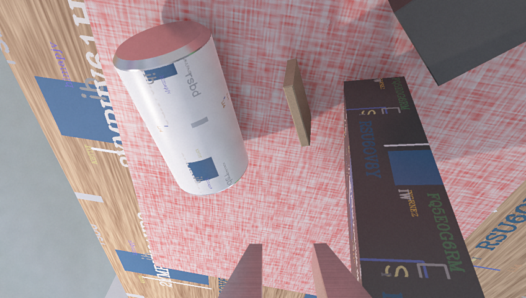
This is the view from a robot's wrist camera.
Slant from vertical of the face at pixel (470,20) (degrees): 90
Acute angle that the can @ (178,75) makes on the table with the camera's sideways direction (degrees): 79
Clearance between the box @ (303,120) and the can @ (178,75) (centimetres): 4.3
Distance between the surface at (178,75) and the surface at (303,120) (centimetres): 9.1
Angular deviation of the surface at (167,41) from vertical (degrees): 0
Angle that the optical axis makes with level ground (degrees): 47
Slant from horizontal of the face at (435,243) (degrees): 90
